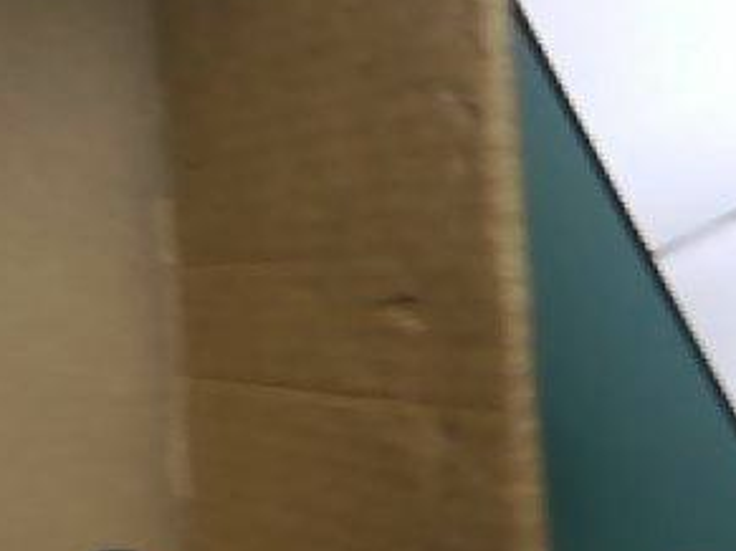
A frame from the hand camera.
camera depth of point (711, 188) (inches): 11.5
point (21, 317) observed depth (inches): 11.1
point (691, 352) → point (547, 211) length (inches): 1.8
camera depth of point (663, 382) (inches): 11.1
